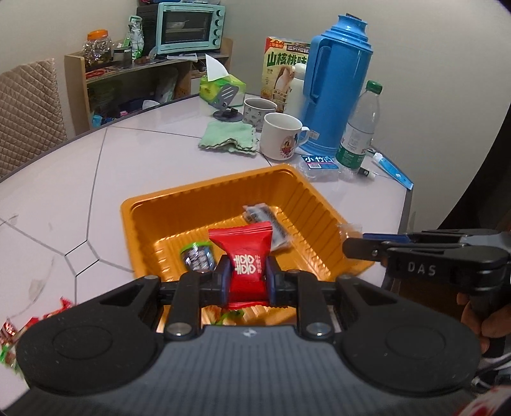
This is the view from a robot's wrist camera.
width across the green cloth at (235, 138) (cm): 12
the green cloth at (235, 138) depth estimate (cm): 50
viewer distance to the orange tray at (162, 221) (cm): 32
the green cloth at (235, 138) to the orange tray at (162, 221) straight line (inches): 10
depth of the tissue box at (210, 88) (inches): 27
